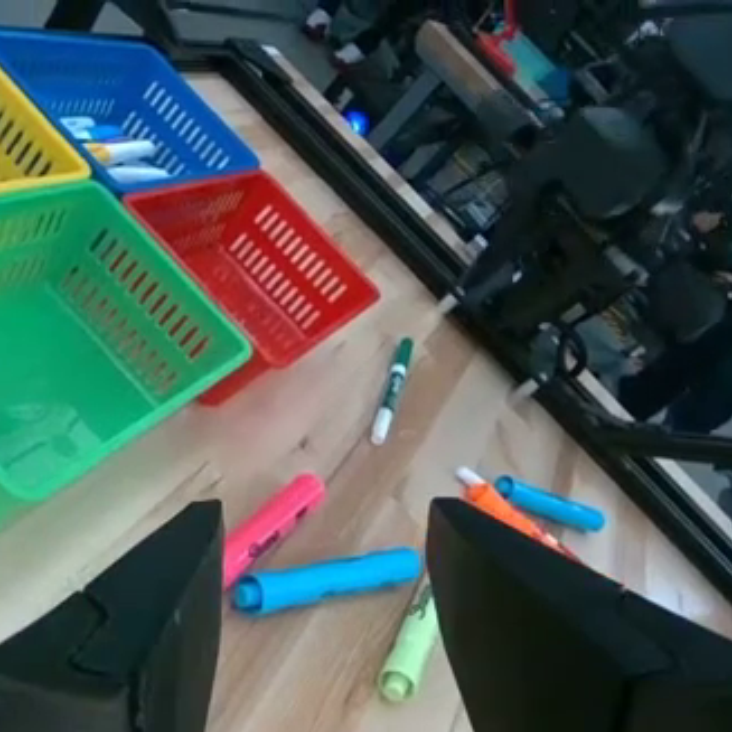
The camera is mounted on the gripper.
Prompt: Stitching this image onto the left end of a panorama, would the blue basket at (106, 79) sit nearer the stitch line than the far edge?
Response: no

Prompt: If the gripper shifted slightly right, as seen from its camera, would its distance to the green marker at (419, 634) become smaller or larger?
Response: smaller

